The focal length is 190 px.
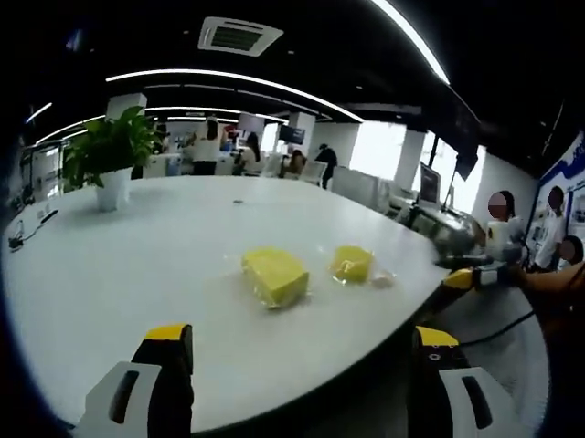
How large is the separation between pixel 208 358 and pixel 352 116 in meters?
5.82

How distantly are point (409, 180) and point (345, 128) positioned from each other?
272.6cm

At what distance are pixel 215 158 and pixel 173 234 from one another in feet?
8.10

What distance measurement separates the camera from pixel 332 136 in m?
5.82

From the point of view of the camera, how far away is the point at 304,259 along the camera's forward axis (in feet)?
1.28

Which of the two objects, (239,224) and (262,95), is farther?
(262,95)

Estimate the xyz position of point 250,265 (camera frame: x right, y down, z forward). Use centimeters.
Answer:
(-7.4, 3.7, 26.9)

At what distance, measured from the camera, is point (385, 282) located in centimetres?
36.6

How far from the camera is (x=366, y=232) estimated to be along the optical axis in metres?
0.63

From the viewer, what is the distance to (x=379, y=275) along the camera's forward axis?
387 millimetres

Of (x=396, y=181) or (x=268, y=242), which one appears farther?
(x=396, y=181)

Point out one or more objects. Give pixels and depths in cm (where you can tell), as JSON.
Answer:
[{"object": "potted plant", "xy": [110, 154]}, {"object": "smaller block", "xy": [352, 264], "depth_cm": 33.9}, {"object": "wedge-like block", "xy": [273, 277], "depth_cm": 25.1}, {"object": "white round table", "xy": [138, 264], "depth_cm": 24.4}]

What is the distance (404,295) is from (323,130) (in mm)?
6975

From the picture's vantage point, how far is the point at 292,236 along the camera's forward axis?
1.562 ft

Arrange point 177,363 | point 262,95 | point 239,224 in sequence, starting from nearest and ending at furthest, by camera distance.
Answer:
point 177,363 < point 239,224 < point 262,95

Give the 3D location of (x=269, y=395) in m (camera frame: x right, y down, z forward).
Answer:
(-0.032, 0.149, 0.138)

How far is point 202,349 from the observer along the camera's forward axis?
164 mm

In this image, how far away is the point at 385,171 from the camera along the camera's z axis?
15.315 ft
